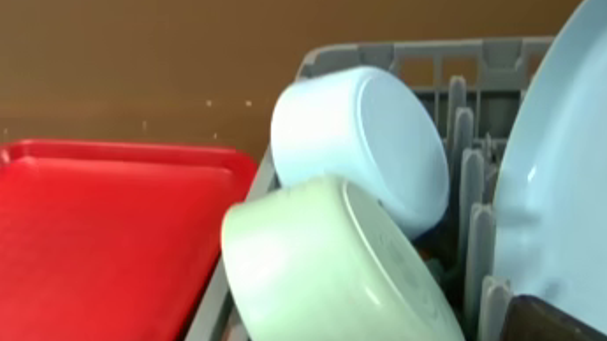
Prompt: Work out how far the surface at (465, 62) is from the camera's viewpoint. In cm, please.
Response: 46.4

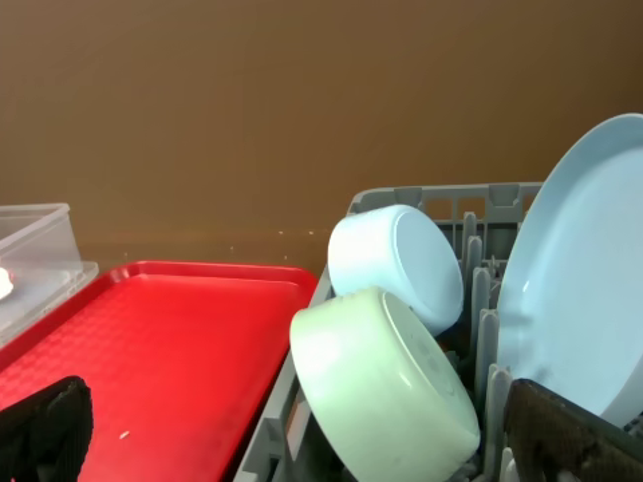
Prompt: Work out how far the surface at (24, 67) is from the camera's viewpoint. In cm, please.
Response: 63.5

